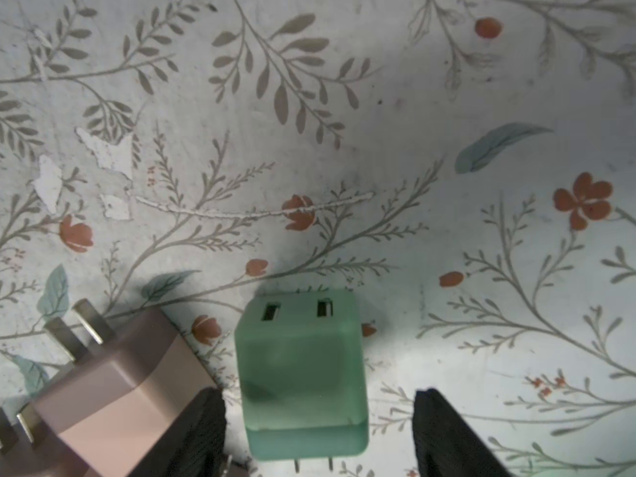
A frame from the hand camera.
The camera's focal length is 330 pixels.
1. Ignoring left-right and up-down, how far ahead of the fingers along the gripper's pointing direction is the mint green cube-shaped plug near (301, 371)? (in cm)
Close to 0.7 centimetres.
